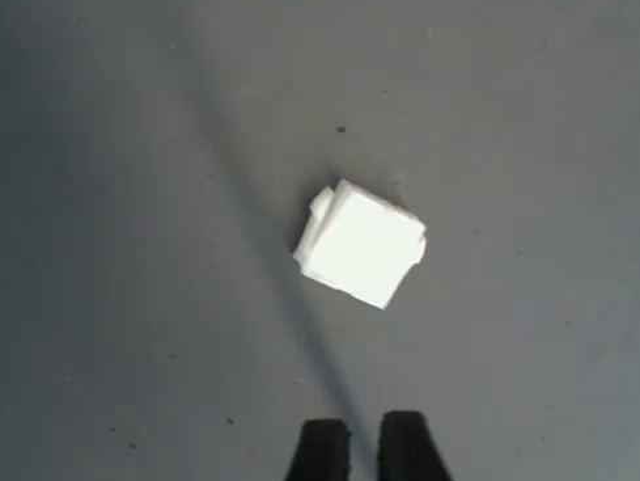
Operator: The white terminal near (361, 243) is how far from the camera?
(A) 280 mm (B) 194 mm (C) 404 mm
Robot: (B)
Operator: Quick one: the spot at (312, 446) nearer the lens than the spot at (528, 192)?
(A) No (B) Yes
Robot: (B)
Operator: which one is more distant the spot at (306, 202) or the spot at (618, 437)
(A) the spot at (306, 202) (B) the spot at (618, 437)
Robot: (B)
Operator: camera to the spot at (484, 76) distance pls
(A) 350 mm (B) 625 mm (C) 195 mm (D) 1118 mm
Robot: (C)
Operator: Is the spot at (251, 355) in excess of 350 mm from the lens?
(A) Yes (B) No
Robot: (B)
Operator: what is distance of the spot at (600, 147) to the camera
(A) 140 mm (B) 92 mm (C) 211 mm
Robot: (C)
